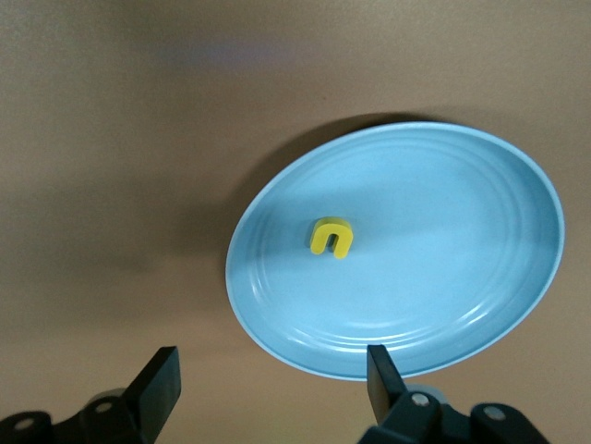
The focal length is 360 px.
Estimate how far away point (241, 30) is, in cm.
16.1
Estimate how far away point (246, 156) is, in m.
0.19
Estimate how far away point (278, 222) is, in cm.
21.2
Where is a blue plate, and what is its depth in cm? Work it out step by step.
Pixel: (454, 216)
Edges: (227, 264), (563, 237)
Apparent size = √((563 − 227)² + (264 − 237)²) = 337 px
Physical size ≈ 18.9 cm
Depth = focal length × physical size ÷ apparent size = 360 × 18.9 ÷ 337 = 20.2 cm
